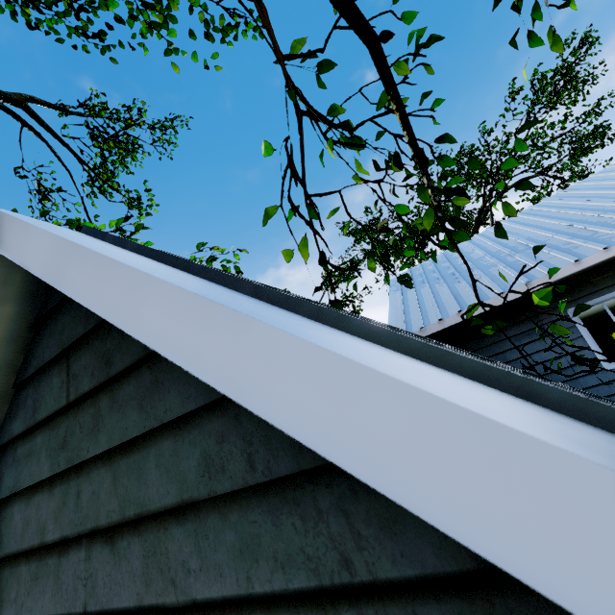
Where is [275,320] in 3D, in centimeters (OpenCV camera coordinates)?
(-6, 3, 59)

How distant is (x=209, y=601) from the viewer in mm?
833

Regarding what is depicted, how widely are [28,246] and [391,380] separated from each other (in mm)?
1233

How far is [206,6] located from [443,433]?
7528mm

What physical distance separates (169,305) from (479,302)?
208 centimetres

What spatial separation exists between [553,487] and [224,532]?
2.79 feet

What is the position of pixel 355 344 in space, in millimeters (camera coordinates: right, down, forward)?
(100, 78, 646)

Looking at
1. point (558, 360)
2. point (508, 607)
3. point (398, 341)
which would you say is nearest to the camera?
point (508, 607)

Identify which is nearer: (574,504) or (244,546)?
(574,504)

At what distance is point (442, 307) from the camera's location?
8.06 meters

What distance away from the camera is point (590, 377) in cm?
648

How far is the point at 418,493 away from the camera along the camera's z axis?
1.19 feet

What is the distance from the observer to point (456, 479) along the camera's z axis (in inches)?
13.6

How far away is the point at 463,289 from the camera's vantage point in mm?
8344

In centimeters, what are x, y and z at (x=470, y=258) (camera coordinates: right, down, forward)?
(548, -167, 1035)

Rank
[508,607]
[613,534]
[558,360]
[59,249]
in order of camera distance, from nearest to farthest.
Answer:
1. [613,534]
2. [508,607]
3. [59,249]
4. [558,360]

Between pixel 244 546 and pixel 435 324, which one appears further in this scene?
pixel 435 324

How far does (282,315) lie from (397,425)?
43 cm

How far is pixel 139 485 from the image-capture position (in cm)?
104

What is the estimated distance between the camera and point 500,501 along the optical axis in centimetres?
32

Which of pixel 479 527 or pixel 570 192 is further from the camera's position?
pixel 570 192

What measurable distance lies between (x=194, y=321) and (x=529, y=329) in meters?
8.45

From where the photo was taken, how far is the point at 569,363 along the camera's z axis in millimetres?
6672
